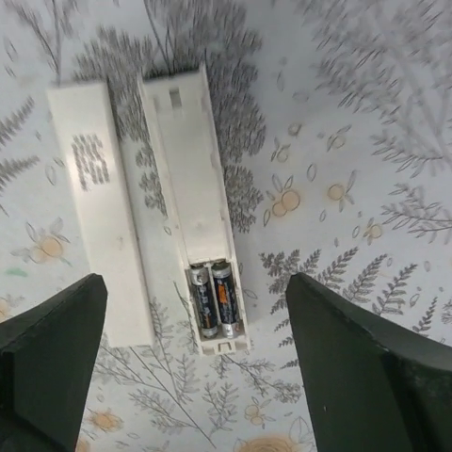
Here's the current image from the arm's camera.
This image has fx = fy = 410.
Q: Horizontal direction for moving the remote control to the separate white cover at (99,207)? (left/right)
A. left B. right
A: A
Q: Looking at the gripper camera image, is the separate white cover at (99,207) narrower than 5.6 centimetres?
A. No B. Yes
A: B
